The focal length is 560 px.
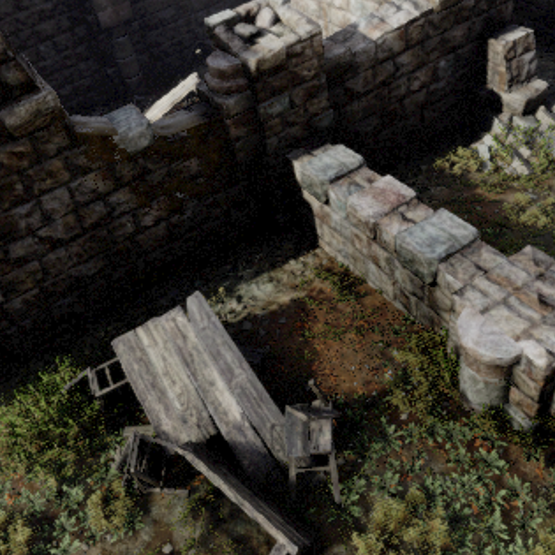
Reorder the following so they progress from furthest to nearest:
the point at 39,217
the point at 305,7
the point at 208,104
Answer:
1. the point at 305,7
2. the point at 208,104
3. the point at 39,217

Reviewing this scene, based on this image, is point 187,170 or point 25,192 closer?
point 25,192

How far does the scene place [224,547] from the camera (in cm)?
640

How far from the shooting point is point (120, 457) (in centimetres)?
718

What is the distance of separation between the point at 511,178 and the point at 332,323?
4619 mm

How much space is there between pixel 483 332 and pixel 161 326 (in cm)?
416

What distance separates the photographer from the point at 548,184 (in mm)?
10232

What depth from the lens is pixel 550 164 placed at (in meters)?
10.5

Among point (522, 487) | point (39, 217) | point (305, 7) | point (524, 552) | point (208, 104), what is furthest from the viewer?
point (305, 7)

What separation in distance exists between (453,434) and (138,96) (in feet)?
40.9

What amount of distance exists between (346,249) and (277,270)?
1.31m

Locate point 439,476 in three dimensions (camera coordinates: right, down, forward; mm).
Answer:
(1809, 2216, 6712)

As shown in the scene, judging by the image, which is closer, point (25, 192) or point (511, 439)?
point (511, 439)

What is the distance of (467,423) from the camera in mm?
7127

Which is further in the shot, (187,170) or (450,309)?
(187,170)

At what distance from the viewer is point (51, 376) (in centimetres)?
818

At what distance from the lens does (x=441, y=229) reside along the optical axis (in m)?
7.42

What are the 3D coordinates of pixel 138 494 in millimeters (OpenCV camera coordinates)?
(-1752, 2659, 7158)

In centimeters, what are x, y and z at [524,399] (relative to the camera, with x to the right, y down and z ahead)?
(272, 132, 658)

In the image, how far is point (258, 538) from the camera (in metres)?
6.53

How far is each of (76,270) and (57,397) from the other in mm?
2162

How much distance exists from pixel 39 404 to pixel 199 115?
5007 mm

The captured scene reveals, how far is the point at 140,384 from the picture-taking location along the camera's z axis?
763 centimetres
